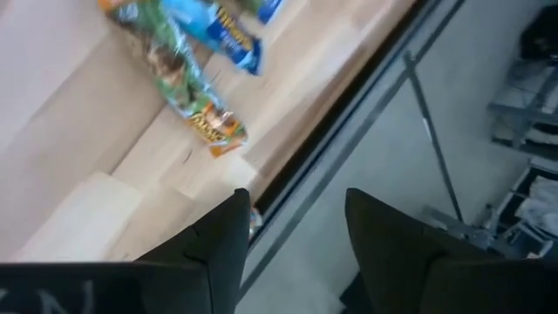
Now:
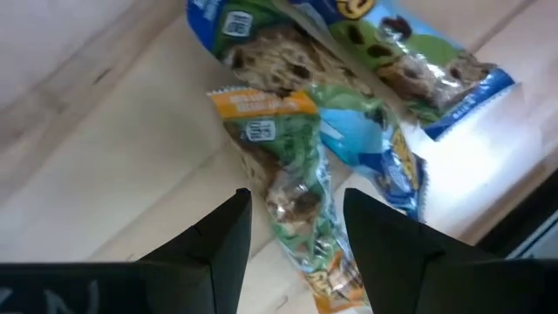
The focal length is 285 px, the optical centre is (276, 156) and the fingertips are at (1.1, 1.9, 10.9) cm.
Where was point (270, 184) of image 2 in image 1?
[144, 49]
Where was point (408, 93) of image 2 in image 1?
out of view
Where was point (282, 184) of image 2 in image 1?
[153, 48]
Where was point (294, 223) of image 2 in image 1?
[169, 78]
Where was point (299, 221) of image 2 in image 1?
[173, 76]
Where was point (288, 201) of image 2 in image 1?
[161, 62]
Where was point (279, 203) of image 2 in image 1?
[155, 64]
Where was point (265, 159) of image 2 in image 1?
[138, 33]
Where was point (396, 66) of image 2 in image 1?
out of view
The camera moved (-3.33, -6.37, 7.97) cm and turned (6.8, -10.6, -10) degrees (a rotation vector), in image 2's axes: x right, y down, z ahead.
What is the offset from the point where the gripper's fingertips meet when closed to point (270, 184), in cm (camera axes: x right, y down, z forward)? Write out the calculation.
Same point in image 1: (144, 49)
Lens distortion: small
With the camera's turn undone = (144, 49) rotated by (-6.8, 10.6, 10) degrees = (222, 76)
Shift in y = 76 - 184 = -108 px
Pixels from centre = 76 - 156 = -80 px
Depth = (focal length * move down - pixels from centre * move ahead) / shift = (285 * (-6.37) - (-80) * 7.97) / (-108) = (-1815.45 - (-637.6)) / (-108) = -1177.85 / (-108) = 10.9 cm
Right of the camera = (x - centre x) * depth / focal length = (270 - 276) * 10.9 / 285 = -0.2 cm
Down from the camera = (y - centre y) * depth / focal length = (184 - 156) * 10.9 / 285 = 1.1 cm
From the fingertips = (right, down, depth) - fingertips = (-0.2, 1.1, 10.9) - (1.1, 1.9, 10.9) = (-1.3, -0.8, 0.0) cm
Would closing now pinch that exact spot? yes
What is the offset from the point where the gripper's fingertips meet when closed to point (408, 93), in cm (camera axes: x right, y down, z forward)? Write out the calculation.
Same point in image 1: out of view, so can't triangulate
Estimated depth ≈ 11.7 cm
Right of the camera = (x - centre x) * depth / focal length = (408 - 276) * 11.7 / 285 = 5.4 cm
Down from the camera = (y - centre y) * depth / focal length = (93 - 156) * 11.7 / 285 = -2.6 cm
From the fingertips = (right, down, depth) - fingertips = (5.4, -2.6, 11.7) - (1.1, 1.9, 10.9) = (4.3, -4.5, 0.8) cm
Would closing now pinch that exact spot? no
